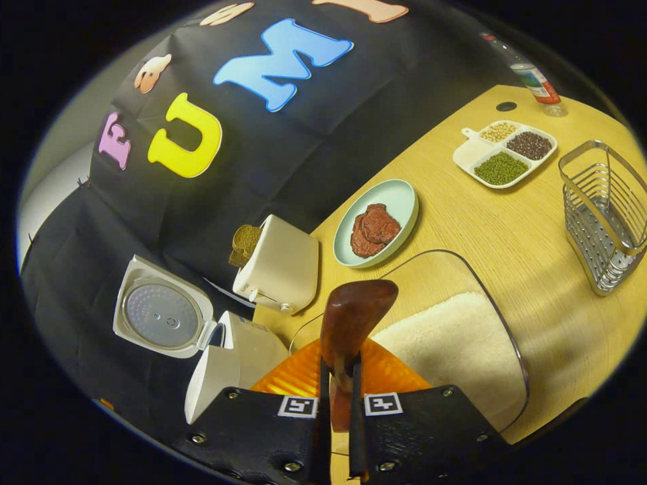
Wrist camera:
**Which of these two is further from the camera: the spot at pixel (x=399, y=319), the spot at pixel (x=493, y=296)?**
The spot at pixel (x=399, y=319).

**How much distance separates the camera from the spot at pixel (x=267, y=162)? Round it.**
24 inches.

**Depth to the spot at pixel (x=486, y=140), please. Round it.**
10 inches.

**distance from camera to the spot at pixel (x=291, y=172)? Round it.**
24 inches.

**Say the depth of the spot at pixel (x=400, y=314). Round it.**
10 inches.

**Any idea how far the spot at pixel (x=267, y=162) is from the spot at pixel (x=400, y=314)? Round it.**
23 inches.

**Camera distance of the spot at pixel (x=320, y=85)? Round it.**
17 inches.

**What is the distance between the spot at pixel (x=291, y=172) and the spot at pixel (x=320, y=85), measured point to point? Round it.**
12 inches.

